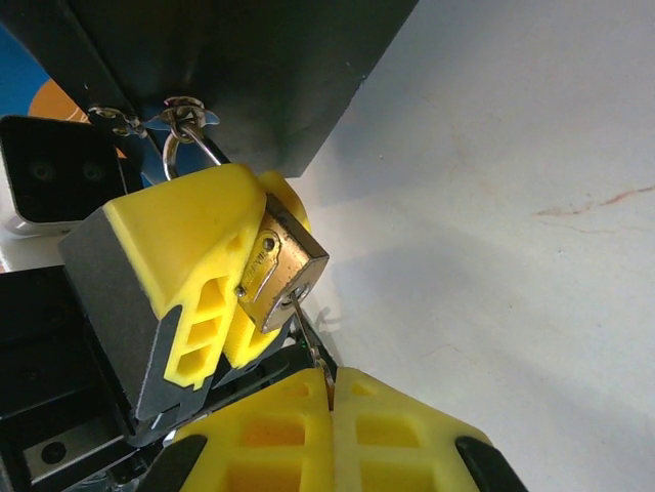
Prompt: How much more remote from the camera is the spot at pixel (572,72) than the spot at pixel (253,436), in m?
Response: 0.021m

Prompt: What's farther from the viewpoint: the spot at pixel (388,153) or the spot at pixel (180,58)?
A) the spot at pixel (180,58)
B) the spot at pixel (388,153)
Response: B

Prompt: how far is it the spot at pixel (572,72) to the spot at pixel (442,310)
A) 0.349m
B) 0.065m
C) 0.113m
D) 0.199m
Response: C

